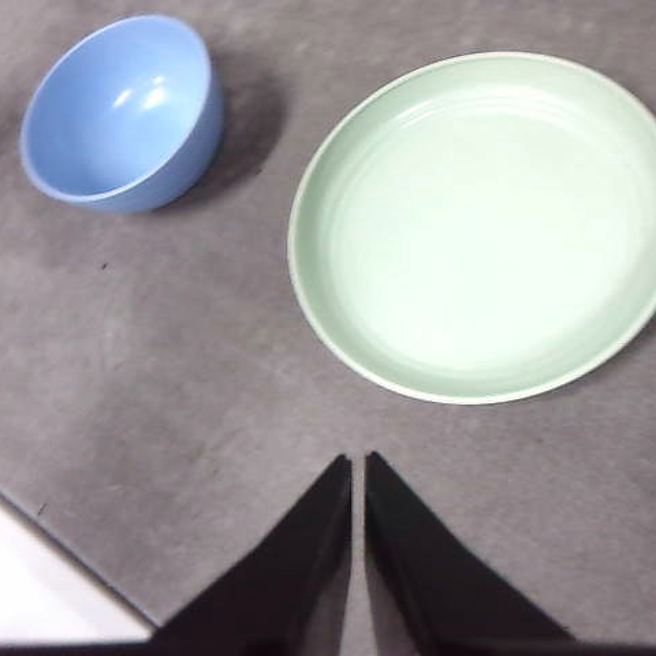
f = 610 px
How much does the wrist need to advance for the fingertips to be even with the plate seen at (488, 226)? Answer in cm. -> 23.3 cm
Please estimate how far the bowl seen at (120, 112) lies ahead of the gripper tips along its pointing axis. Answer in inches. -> 14.2 in
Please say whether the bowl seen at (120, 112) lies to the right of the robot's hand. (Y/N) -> N
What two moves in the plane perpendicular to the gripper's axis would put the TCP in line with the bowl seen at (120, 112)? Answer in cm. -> left: 16.6 cm; up: 5.4 cm
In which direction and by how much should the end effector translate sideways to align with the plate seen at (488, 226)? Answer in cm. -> right: 7.3 cm
